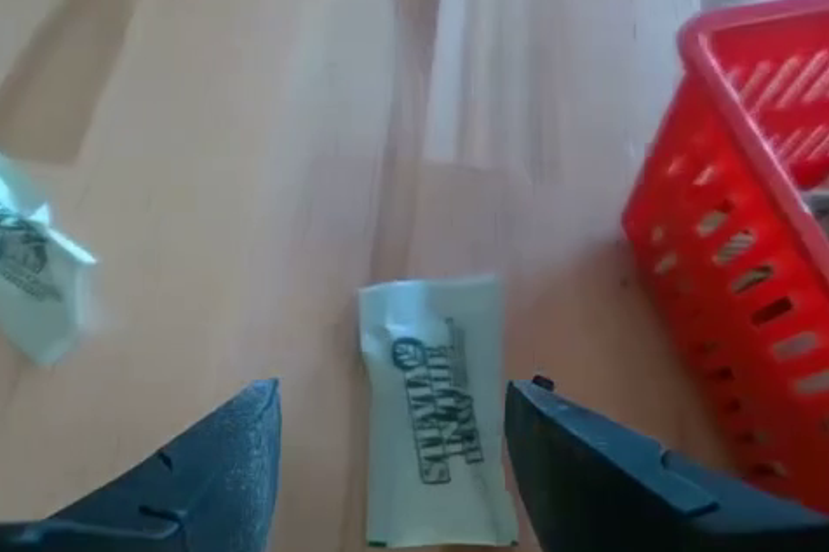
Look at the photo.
Relative to the gripper's current aim, how far over and up or down is the crumpled packet located at x=9, y=246? 9.5 centimeters left; 2.0 centimeters up.
